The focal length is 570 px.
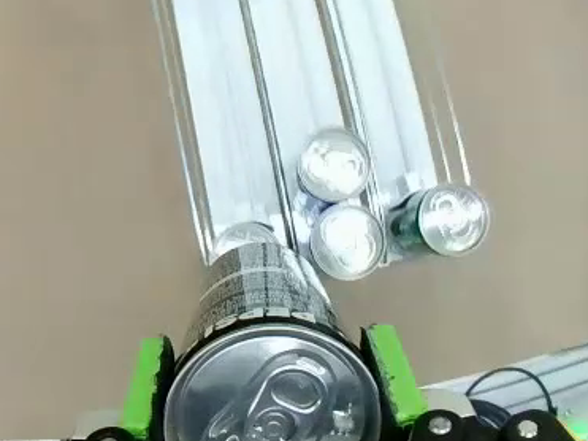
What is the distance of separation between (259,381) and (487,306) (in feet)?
1.487

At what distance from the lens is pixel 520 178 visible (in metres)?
0.541

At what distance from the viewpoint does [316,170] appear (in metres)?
0.393

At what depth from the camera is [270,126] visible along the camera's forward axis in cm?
52.8

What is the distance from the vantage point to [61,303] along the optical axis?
1.723 ft

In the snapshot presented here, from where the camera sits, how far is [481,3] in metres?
0.545

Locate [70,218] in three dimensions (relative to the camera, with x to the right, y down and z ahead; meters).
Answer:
(-0.216, -0.002, 0.528)

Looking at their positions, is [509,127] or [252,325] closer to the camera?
[252,325]

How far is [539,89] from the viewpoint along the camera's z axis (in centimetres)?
54.4

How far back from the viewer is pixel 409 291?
53.4 centimetres

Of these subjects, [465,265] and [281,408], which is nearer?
[281,408]

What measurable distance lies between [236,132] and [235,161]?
2.7cm

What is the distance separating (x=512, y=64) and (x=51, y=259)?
501mm

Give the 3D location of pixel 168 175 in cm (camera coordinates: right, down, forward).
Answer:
(-11.7, -4.3, 53.1)

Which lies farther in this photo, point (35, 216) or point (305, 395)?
point (35, 216)

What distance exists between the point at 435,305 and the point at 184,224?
0.249 m

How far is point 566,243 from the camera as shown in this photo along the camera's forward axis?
54.0cm

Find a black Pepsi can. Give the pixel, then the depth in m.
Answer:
(270, 408), 0.130 m
